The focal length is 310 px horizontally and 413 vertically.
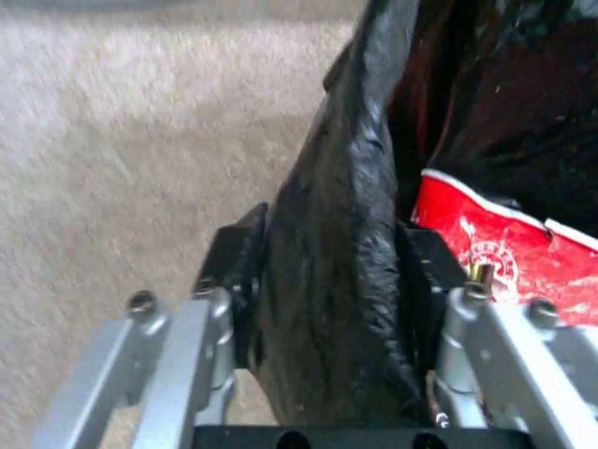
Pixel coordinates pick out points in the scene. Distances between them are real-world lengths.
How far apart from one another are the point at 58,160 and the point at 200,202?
0.458 ft

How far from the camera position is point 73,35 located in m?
0.328

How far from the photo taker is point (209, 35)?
37.6cm

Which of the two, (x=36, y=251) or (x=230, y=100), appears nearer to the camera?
(x=36, y=251)

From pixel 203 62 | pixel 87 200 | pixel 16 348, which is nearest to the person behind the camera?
pixel 16 348

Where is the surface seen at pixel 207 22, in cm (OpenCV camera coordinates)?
(-11.7, -19.2, 37.7)

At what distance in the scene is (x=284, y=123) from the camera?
0.385m

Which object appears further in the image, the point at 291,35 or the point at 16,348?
the point at 291,35

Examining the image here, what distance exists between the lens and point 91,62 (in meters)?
0.330

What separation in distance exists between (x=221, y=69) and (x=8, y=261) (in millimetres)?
258

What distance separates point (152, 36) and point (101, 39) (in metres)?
0.053

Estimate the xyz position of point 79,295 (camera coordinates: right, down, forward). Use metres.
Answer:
(-0.207, 0.048, 0.280)

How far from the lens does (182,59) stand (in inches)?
14.18

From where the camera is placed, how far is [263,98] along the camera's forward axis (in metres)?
0.385

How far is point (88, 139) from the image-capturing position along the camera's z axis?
0.315m

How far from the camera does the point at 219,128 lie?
1.189ft

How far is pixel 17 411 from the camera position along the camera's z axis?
241 mm

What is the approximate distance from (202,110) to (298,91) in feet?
0.409

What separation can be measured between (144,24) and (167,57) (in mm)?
38

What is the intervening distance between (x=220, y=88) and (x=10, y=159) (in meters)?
0.212

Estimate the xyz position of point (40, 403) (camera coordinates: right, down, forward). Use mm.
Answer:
(-217, 110, 250)

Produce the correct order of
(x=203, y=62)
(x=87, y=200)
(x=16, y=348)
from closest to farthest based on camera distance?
(x=16, y=348)
(x=87, y=200)
(x=203, y=62)

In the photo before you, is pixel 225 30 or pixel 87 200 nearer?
pixel 87 200
